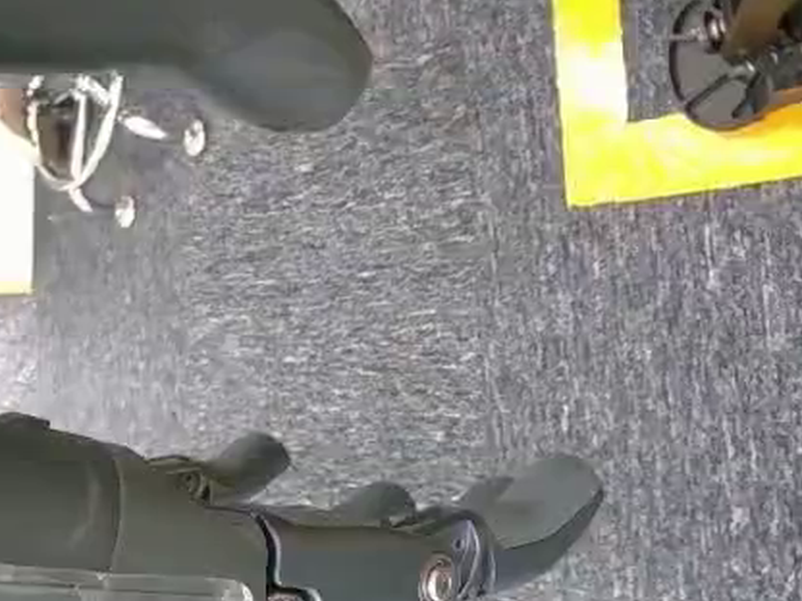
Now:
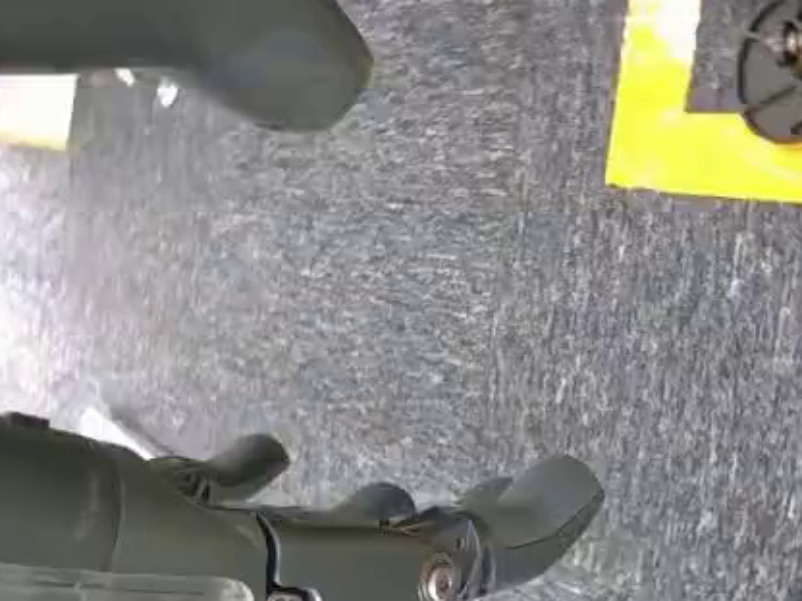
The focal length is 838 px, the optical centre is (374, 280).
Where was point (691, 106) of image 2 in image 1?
[632, 116]
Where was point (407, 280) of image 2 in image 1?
[392, 344]
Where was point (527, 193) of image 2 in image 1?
[493, 233]
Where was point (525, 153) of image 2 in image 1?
[484, 195]
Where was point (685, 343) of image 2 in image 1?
[677, 343]
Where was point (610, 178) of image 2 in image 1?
[570, 200]
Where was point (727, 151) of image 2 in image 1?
[675, 149]
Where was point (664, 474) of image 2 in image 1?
[685, 480]
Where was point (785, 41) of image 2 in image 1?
[708, 29]
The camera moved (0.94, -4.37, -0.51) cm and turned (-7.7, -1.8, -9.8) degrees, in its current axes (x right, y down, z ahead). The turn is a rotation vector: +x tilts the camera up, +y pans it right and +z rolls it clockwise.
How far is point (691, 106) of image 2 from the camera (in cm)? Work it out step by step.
Same point in image 1: (632, 116)
Lens distortion: small
Without the rotation = (632, 116) rotated by (7.7, 1.8, 9.8) degrees = (705, 45)
Parallax in y = 45 − 106 = -61 px
Pixels from centre = 45 − 280 = -235 px
Depth = (focal length × move down − pixels from centre × move ahead) ÷ parallax = (838 × (-4.37) − (-235) × (-0.51)) ÷ (-61) = (-3662.06 − 119.85) ÷ (-61) = -3781.91 ÷ (-61) = 62.0 cm
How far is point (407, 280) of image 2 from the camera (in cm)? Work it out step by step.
Same point in image 1: (392, 344)
Lens distortion: small
Without the rotation = (392, 344) rotated by (7.7, 1.8, 9.8) degrees = (417, 236)
Parallax in y = 236 − 280 = -44 px
Pixels from centre = 236 − 280 = -44 px
Depth = (focal length × move down − pixels from centre × move ahead) ÷ parallax = (838 × (-4.37) − (-44) × (-0.51)) ÷ (-44) = (-3662.06 − 22.44) ÷ (-44) = -3684.5 ÷ (-44) = 83.7 cm
